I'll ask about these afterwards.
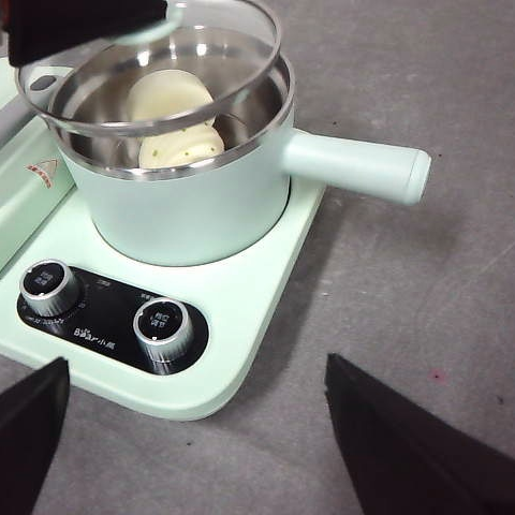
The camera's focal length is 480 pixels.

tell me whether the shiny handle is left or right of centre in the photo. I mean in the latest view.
right
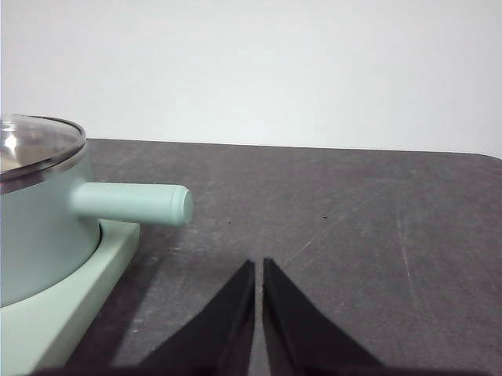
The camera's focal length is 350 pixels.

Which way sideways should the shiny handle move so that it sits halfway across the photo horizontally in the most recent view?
right
